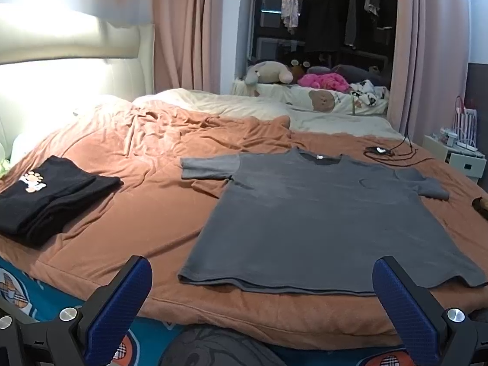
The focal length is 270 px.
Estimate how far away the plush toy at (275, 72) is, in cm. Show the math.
Physical size ≈ 33.1 cm
Edges: (246, 73), (291, 72)
Apparent size = √((291 - 246)² + (73 - 72)²) = 45 px
Distance = focal length × physical size / apparent size = 270 × 33.1 / 45 = 198.6 cm
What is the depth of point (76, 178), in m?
0.561
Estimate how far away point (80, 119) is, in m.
0.784
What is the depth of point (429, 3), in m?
1.384
